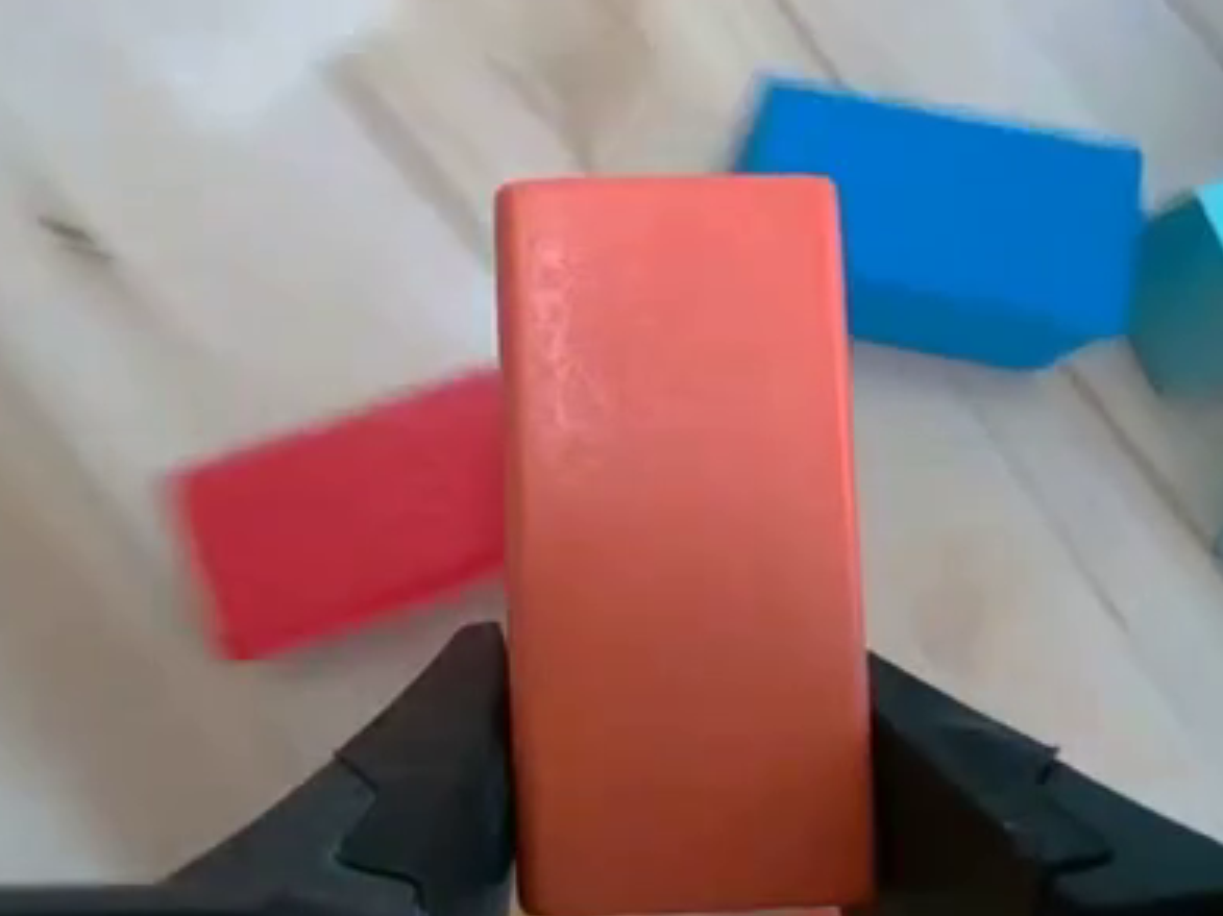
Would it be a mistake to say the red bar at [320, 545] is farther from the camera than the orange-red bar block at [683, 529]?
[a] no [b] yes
[a] no
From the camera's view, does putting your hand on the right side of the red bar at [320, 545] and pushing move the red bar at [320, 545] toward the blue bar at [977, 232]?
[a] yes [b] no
[b] no
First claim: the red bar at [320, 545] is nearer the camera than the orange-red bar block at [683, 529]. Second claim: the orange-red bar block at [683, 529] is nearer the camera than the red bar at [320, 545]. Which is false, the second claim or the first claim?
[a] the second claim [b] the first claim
[b] the first claim
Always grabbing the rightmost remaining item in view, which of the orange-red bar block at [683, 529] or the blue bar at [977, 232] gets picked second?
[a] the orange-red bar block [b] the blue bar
[a] the orange-red bar block
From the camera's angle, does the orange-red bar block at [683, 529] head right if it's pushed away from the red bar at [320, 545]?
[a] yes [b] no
[a] yes
